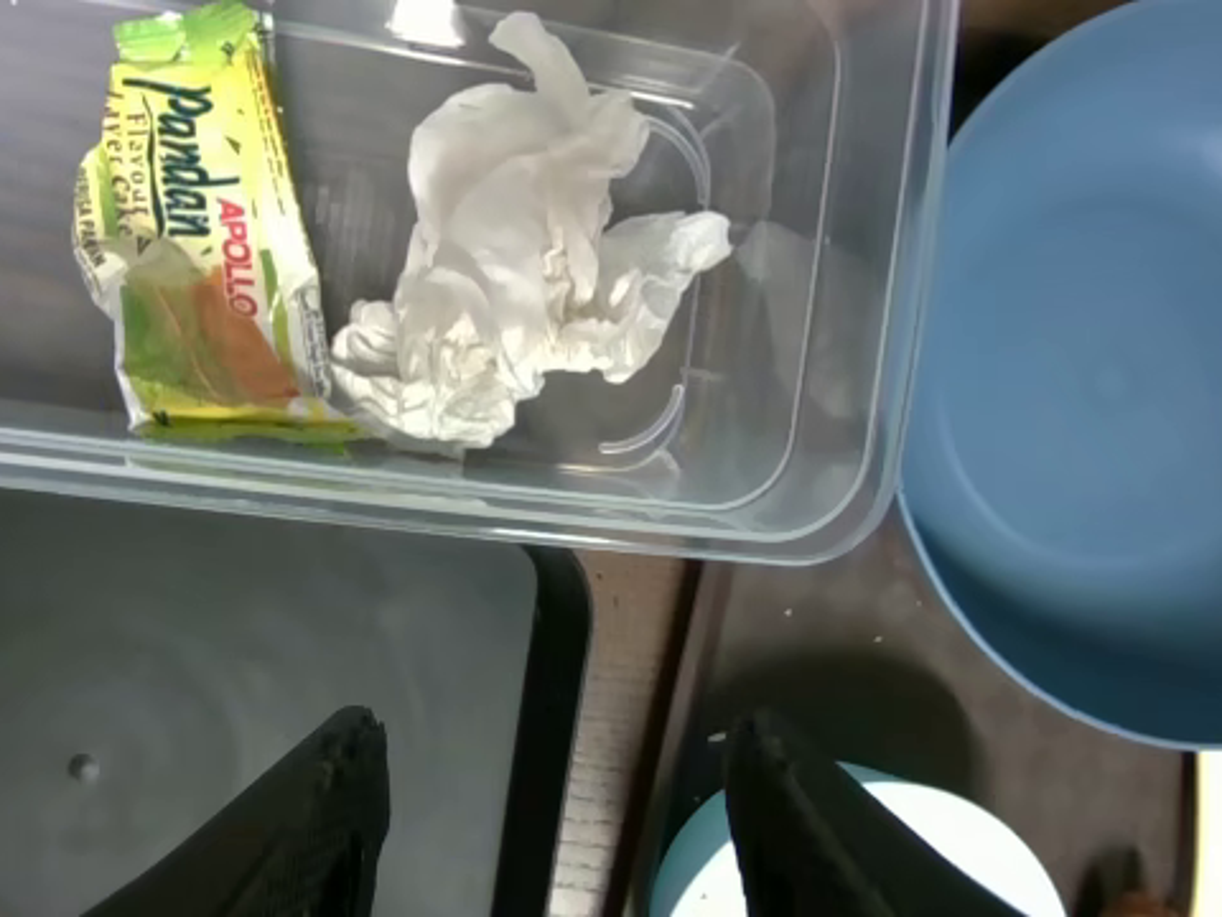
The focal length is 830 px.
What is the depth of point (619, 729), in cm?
25.8
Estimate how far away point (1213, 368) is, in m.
0.27
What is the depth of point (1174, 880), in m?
0.28
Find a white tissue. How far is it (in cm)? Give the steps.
Location: (538, 294)
Endpoints: (384, 434), (635, 113)
Size in pixels = sqrt((635 - 384)**2 + (434 - 113)**2) = 407 px
Actual size ~ 10.1 cm
Depth = focal length * actual size / size in pixels = 830 * 10.1 / 407 = 20.6 cm
